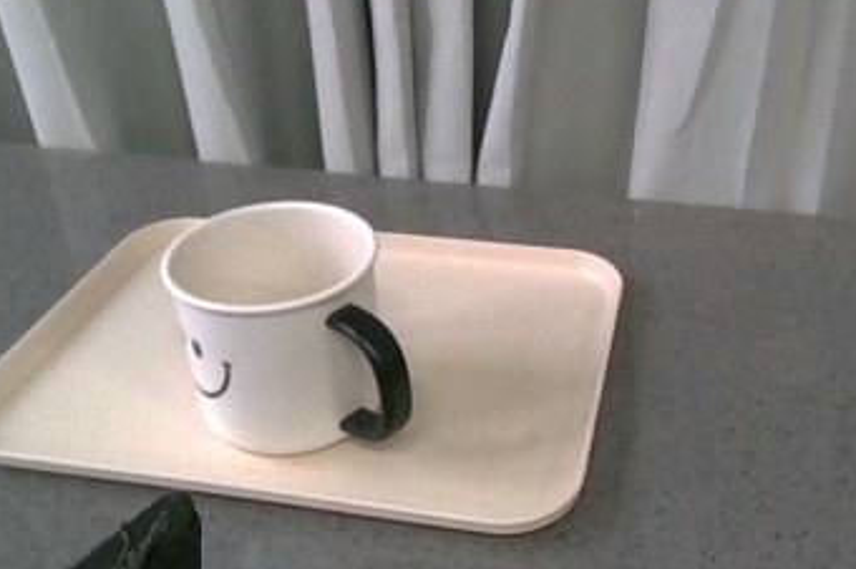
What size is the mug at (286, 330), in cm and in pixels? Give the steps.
Real size ≈ 12.3 cm
Edge pixels: (256, 204), (314, 449)
Size in pixels = sqrt((314 - 256)^2 + (449 - 204)^2) = 252 px
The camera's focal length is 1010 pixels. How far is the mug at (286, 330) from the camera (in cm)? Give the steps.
Depth = focal length * real size / size in pixels = 1010 * 12.3 / 252 = 49.3 cm
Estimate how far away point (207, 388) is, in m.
0.451
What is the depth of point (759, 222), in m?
0.666
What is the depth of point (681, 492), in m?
0.446
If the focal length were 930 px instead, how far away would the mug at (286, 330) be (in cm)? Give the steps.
Depth = focal length * real size / size in pixels = 930 * 12.3 / 252 = 45.4 cm
